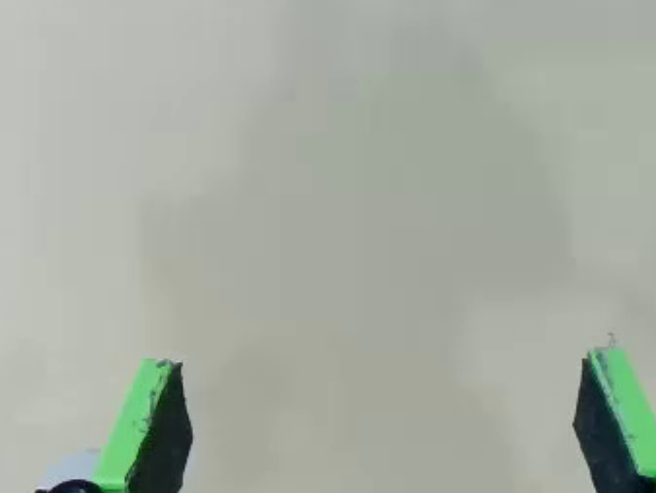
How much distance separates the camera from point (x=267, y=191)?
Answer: about 264 millimeters
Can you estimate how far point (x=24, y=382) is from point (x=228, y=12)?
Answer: about 177 millimeters
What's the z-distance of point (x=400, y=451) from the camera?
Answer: about 253 millimeters
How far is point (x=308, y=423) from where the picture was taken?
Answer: about 259 millimeters
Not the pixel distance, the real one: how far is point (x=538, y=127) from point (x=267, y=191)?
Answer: about 103 millimeters
